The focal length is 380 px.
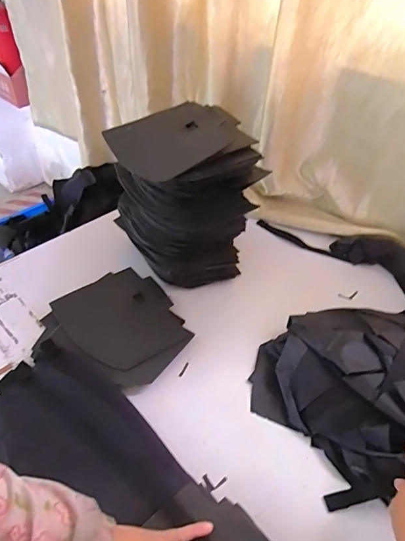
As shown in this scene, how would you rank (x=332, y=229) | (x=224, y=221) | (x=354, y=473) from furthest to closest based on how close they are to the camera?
(x=332, y=229) → (x=224, y=221) → (x=354, y=473)

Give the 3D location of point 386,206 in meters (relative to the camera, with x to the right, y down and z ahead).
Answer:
(0.436, -0.151, 0.904)

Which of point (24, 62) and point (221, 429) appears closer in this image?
point (221, 429)

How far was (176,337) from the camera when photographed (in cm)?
68.7

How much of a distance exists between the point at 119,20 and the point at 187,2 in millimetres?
284

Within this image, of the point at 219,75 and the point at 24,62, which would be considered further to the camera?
the point at 24,62

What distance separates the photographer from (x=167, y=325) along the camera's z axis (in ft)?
2.336

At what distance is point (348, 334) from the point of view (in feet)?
2.027

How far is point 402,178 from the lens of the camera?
2.774 ft

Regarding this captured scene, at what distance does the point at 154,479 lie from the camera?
1.664 feet

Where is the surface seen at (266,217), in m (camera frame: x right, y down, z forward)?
(0.163, -0.134, 0.970)

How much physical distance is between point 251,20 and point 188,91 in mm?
271

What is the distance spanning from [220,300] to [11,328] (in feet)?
1.334

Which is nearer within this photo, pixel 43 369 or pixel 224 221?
pixel 43 369

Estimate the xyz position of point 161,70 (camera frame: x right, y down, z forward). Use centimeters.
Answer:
(-12.6, -61.4, 116.5)

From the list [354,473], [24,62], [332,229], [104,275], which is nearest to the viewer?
[354,473]

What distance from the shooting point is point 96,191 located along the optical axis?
1.265 meters

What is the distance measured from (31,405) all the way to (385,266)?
0.761m

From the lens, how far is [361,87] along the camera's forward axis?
0.817 m

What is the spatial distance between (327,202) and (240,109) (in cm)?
33.6

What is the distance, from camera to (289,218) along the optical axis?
3.170 ft

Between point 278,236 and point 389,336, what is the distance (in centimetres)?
40.1

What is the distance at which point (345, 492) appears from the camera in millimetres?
520
